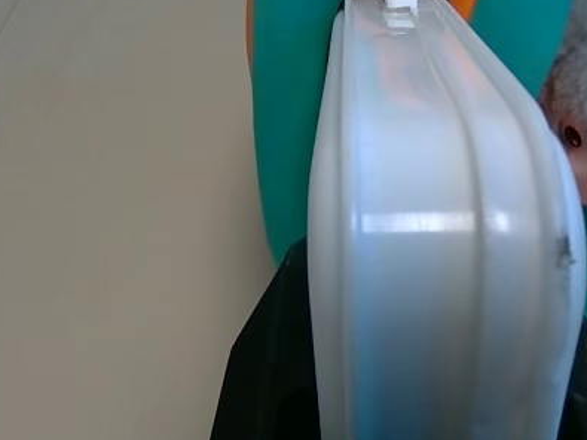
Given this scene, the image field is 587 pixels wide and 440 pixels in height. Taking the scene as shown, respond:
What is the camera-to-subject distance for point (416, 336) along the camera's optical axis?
0.067 m

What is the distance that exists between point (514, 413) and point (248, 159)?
0.337m

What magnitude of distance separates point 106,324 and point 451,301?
0.310 metres

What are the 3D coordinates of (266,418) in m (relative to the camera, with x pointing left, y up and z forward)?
(0.003, -0.025, 0.074)

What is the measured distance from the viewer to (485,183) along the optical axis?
0.066 m

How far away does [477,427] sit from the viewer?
69 mm

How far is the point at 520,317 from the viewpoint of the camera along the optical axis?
64mm

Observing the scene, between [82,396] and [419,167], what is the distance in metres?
0.303

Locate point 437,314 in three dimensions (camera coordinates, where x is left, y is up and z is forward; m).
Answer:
(-0.016, -0.011, 0.066)

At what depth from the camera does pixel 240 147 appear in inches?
15.79

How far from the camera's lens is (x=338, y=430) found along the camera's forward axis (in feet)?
0.234

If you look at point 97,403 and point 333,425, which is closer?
point 333,425

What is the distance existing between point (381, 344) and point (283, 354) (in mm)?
19

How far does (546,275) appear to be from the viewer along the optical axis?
0.205 feet

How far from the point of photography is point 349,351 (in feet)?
0.221

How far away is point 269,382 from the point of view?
78mm

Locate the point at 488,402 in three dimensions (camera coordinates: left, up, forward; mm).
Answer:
(-23, -22, 68)
